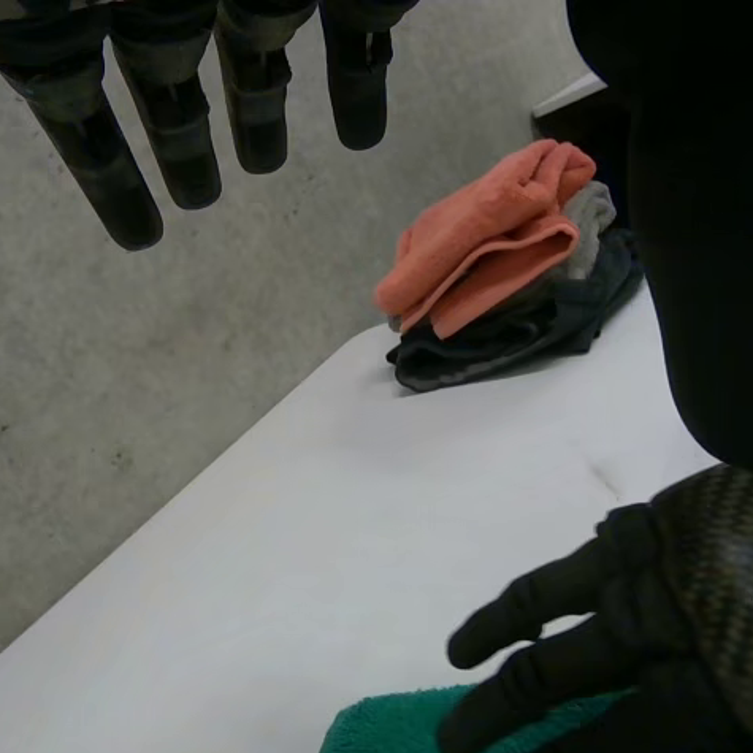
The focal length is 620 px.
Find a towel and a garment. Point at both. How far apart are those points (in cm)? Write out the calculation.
Towel: pixel (484, 241), depth ≈ 56.3 cm
Garment: pixel (558, 325), depth ≈ 54.0 cm
Difference across the image ≈ 9.9 cm
Depth difference = 56.3 - 54.0 = 2.3 cm
Straight-line distance = √(difference across the image² + depth difference²) = √(9.9² + 2.3²) = 10.2 cm
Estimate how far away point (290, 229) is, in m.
0.919
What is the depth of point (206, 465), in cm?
76.2
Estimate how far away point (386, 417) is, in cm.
63.0
